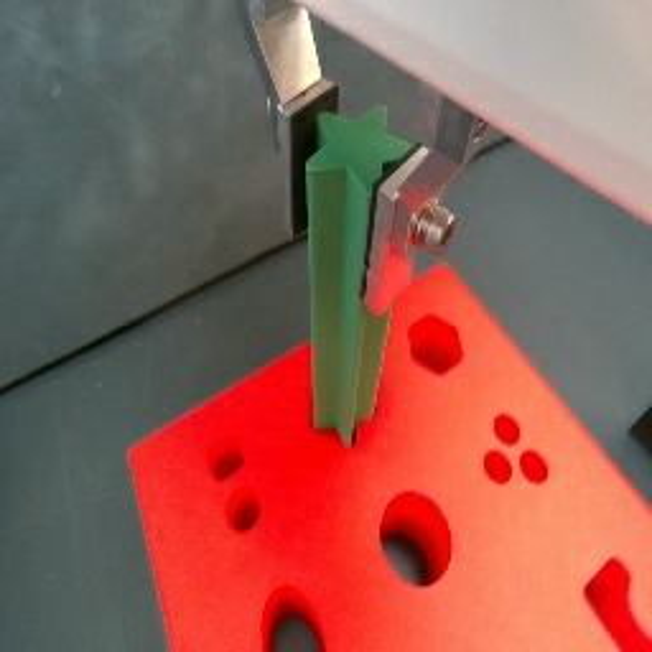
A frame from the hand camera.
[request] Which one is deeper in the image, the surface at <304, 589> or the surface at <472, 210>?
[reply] surface at <472, 210>
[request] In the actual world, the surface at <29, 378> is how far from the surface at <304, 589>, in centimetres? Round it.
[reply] 26
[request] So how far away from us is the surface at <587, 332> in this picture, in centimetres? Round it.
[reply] 33
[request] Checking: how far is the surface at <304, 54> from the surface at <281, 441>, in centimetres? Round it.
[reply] 15
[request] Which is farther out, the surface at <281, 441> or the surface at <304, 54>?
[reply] surface at <281, 441>
